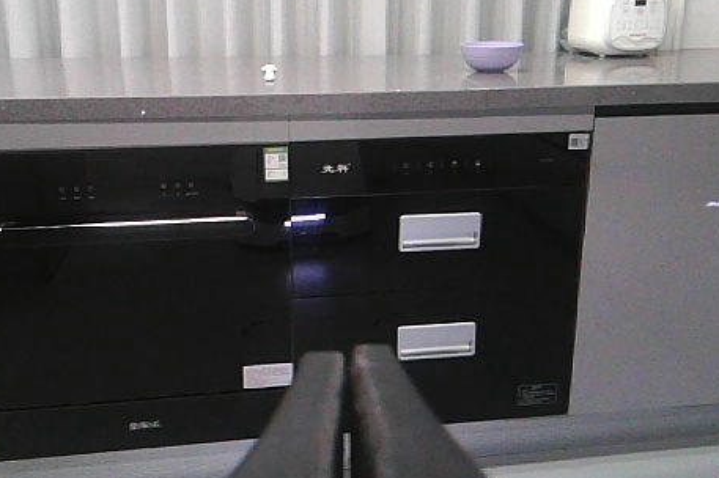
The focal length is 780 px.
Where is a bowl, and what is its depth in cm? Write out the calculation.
Position in the image: (483, 55)
Edge pixels: (463, 56), (519, 56)
Apparent span = 519 - 463 = 56 px
Actual span ≈ 11.5 cm
Depth = focal length × actual span / apparent span = 780 × 11.5 / 56 = 160.2 cm
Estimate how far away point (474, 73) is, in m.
1.62
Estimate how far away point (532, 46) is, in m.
2.10
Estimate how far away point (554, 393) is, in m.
1.66
